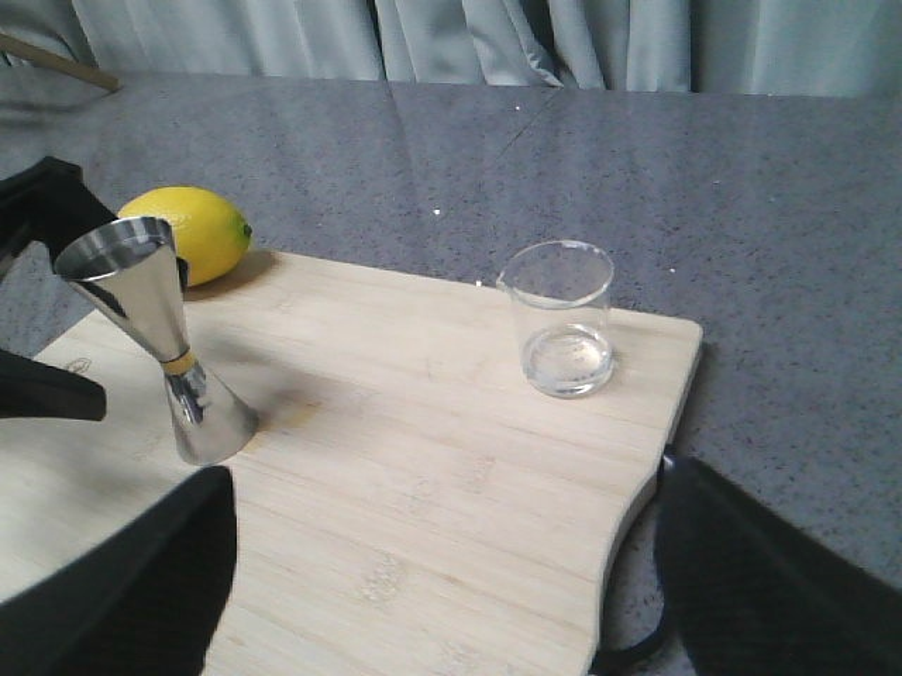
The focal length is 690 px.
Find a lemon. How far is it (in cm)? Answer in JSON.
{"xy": [212, 231], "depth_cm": 42.5}
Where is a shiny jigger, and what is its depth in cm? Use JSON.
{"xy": [120, 266], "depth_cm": 28.6}
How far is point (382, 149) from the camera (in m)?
0.625
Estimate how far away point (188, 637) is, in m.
0.092
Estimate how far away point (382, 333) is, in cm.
39.4
